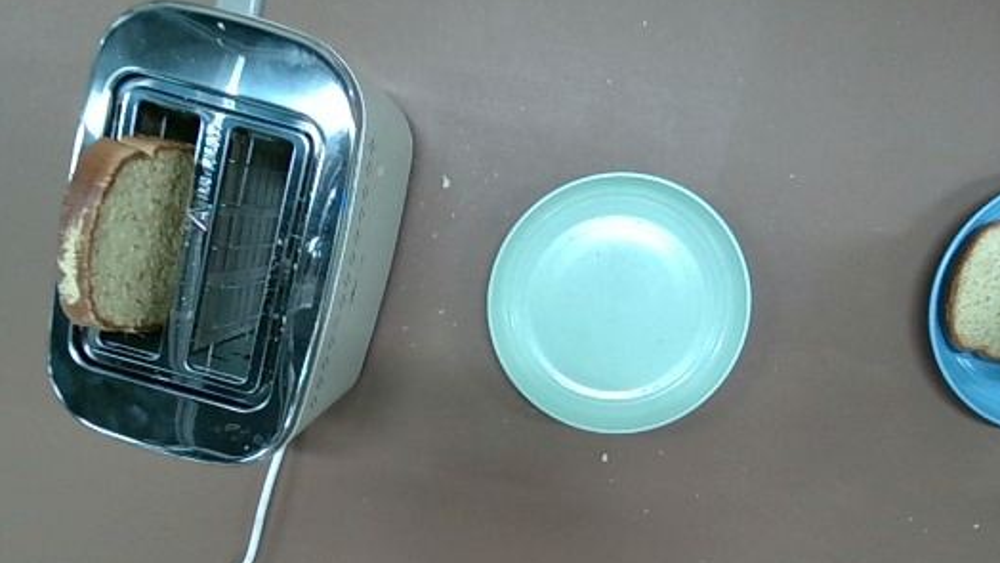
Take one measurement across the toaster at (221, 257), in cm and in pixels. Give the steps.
Actual span ~ 24.5 cm
Endpoints: (179, 457), (270, 24)
Span in the image = sqrt((270 - 179)**2 + (457 - 24)**2) = 442 px
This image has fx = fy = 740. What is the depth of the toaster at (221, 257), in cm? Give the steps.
Distance = focal length * actual span / span in the image = 740 * 24.5 / 442 = 41.0 cm
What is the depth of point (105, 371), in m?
0.418
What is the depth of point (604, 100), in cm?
55.6
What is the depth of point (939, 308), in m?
0.562
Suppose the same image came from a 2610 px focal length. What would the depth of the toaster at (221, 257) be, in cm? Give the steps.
Distance = focal length * actual span / span in the image = 2610 * 24.5 / 442 = 144.7 cm
